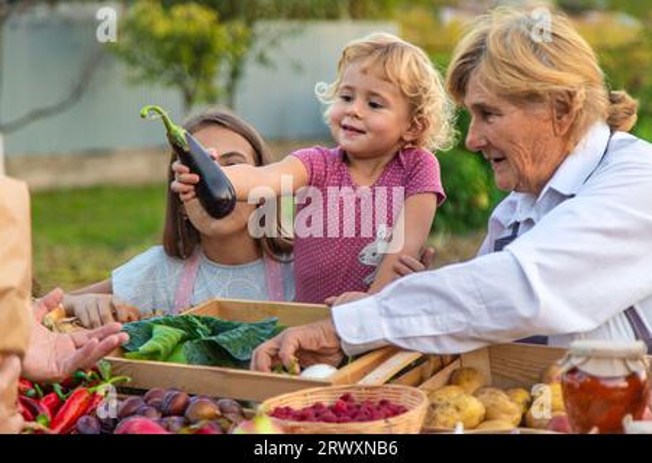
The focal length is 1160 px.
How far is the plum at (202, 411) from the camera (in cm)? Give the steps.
Edges: (184, 415), (220, 410)
Actual span ~ 8.7 cm
Span in the image = sqrt((220 - 184)**2 + (415 - 410)**2) = 36 px
Distance from the camera = focal length * actual span / span in the image = 1160 * 8.7 / 36 = 280.3 cm
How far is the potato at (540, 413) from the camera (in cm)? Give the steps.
Edges: (525, 414), (566, 419)
Actual span ~ 10.5 cm
Span in the image = sqrt((566 - 525)**2 + (419 - 414)**2) = 41 px
Distance from the camera = focal length * actual span / span in the image = 1160 * 10.5 / 41 = 297.1 cm
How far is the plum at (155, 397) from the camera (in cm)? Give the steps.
Edges: (143, 397), (164, 397)
Actual span ~ 5.3 cm
Span in the image = 164 - 143 = 21 px
Distance from the camera = focal length * actual span / span in the image = 1160 * 5.3 / 21 = 292.8 cm
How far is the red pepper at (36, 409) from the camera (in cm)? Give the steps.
Edges: (20, 412), (49, 412)
Actual span ~ 7.4 cm
Span in the image = 49 - 20 = 29 px
Distance from the camera = focal length * actual span / span in the image = 1160 * 7.4 / 29 = 296.0 cm
